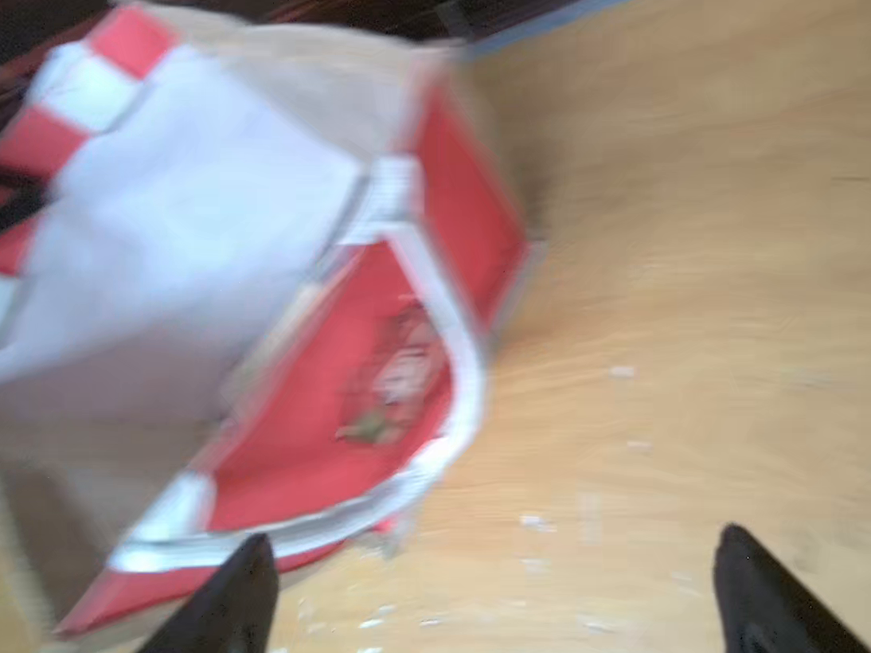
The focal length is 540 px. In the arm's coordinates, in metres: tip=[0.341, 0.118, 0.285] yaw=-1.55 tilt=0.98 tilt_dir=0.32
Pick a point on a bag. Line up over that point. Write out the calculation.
Bag: at (174, 244)
Going straight down, the gripper lands at: (666, 547)
Gap right in the image: about -0.246 m
Gap up in the image: about 0.152 m
Image right, in the arm's axes = (cos(yaw), sin(yaw)) = (cos(-1.55), sin(-1.55)) = (0.021, -1.000)
Image up, in the arm's axes = (-sin(yaw), cos(yaw)) = (1.000, 0.021)
Move = gap right * image right + gap up * image up = -0.246 * (0.021, -1.000) + 0.152 * (1.000, 0.021) = (0.147, 0.249) m
Target = tip + move = (0.341, 0.118) + (0.147, 0.249) = (0.488, 0.367) m
Length of the move = sqrt(0.147^2 + 0.249^2) = 0.289 m
Lined up already (within 0.02 m)? 0.289 >= 0.02, so no
